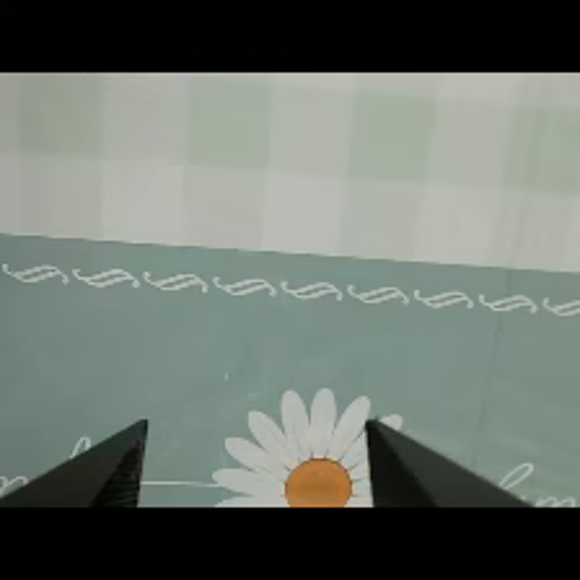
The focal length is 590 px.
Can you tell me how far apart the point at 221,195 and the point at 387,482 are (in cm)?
17.6

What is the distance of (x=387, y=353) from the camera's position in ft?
1.070

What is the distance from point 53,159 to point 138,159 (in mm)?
41

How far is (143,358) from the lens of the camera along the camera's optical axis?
0.319m

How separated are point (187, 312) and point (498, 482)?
207 mm

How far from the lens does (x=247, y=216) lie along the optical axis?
303mm

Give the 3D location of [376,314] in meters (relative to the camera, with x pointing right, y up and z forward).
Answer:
(0.067, 0.005, 0.320)

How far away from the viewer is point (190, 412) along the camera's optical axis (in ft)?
1.078

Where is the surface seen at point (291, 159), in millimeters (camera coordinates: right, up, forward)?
(20, 83, 298)

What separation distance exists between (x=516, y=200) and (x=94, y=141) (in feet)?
0.709

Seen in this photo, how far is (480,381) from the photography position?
33.3 cm

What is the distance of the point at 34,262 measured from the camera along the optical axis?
0.993 feet

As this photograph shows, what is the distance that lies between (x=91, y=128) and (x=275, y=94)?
0.297 ft

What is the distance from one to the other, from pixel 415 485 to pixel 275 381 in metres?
0.175

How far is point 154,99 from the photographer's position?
28.6cm

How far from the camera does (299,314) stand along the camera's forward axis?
1.043 ft

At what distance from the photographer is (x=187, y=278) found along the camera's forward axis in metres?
0.310

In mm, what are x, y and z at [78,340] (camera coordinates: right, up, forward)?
(-91, -9, 314)
